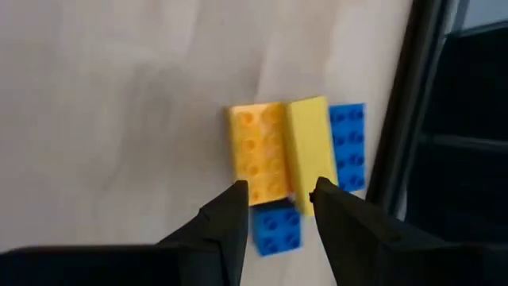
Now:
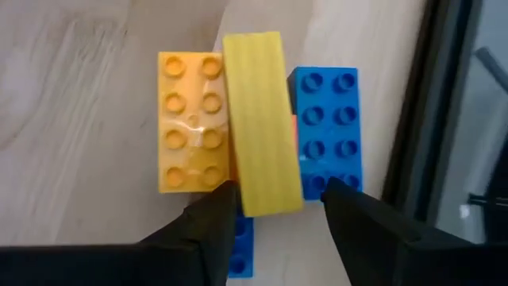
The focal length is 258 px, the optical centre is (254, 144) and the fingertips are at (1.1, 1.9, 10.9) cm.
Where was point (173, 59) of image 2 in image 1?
[243, 112]
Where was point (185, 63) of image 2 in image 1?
[252, 115]
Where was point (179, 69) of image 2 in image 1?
[247, 119]
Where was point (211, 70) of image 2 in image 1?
[268, 116]
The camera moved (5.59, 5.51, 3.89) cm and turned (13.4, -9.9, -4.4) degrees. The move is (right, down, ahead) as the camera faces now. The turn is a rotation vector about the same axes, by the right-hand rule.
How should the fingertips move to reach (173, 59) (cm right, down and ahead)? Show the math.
In image 1: (243, 112)
Lens distortion: small
With the camera's turn undone = (243, 112) rotated by (-13.4, 9.9, 4.4) degrees = (288, 174)
Shift in x = 288 - 173 = 115 px
Pixels from centre = 288 - 254 = 34 px
Depth = (focal length * move right - pixels from centre * move ahead) / shift = (258 * 5.59 - 34 * 3.89) / 115 = (1442.22 - 132.26) / 115 = 1309.96 / 115 = 11.4 cm
Right of the camera = (x - centre x) * depth / focal length = (173 - 254) * 11.4 / 258 = -3.6 cm
Down from the camera = (y - centre y) * depth / focal length = (59 - 144) * 11.4 / 258 = -3.8 cm
Offset = (right, down, depth) - fingertips = (-3.6, -3.8, 11.4) - (1.1, 1.9, 10.9) = (-4.7, -5.7, 0.5) cm
Between the fingers? no
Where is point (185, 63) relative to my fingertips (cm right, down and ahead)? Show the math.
In image 1: (252, 115)
Lens distortion: small
With the camera's turn undone = (252, 115) rotated by (-13.4, 9.9, 4.4) degrees = (297, 177)
Shift in y = 177 - 63 = 114 px
Pixels from centre = 177 - 144 = 33 px
Depth = (focal length * move down - pixels from centre * move ahead) / shift = (258 * 5.51 - 33 * 3.89) / 114 = (1421.58 - 128.37) / 114 = 1293.21 / 114 = 11.3 cm
Right of the camera = (x - centre x) * depth / focal length = (185 - 254) * 11.3 / 258 = -3.0 cm
Down from the camera = (y - centre y) * depth / focal length = (63 - 144) * 11.3 / 258 = -3.5 cm
Offset = (right, down, depth) - fingertips = (-3.0, -3.5, 11.3) - (1.1, 1.9, 10.9) = (-4.1, -5.4, 0.4) cm
Between the fingers? no
